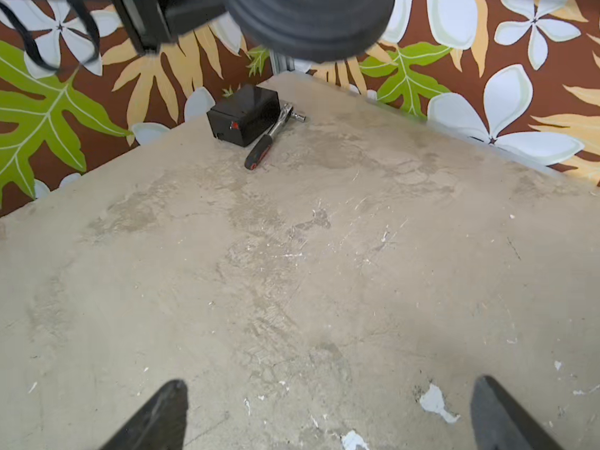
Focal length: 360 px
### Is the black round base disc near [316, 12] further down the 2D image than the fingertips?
No.

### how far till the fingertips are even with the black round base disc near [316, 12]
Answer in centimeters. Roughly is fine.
Roughly 16 cm ahead of the tips.

